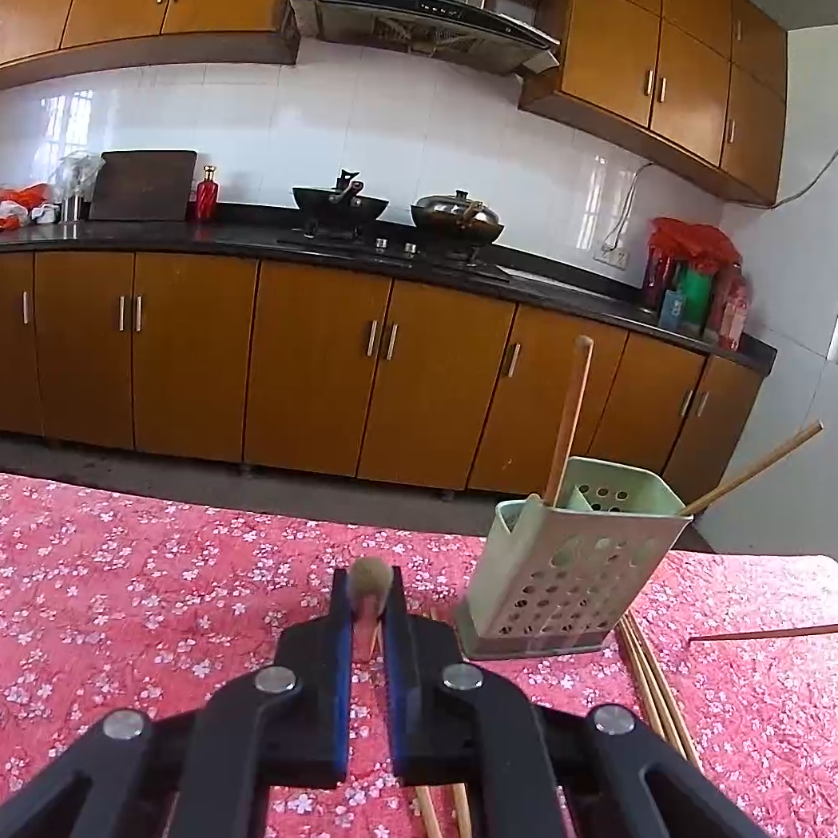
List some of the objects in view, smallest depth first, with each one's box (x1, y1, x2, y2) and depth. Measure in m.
1. metal pot with lid: [411, 190, 503, 244]; 1.421 m
2. red bottle: [719, 277, 752, 350]; 1.469 m
3. dark cutting board: [89, 150, 197, 221]; 1.564 m
4. red plastic bag: [649, 217, 742, 275]; 1.577 m
5. red bottle: [194, 165, 219, 221]; 1.605 m

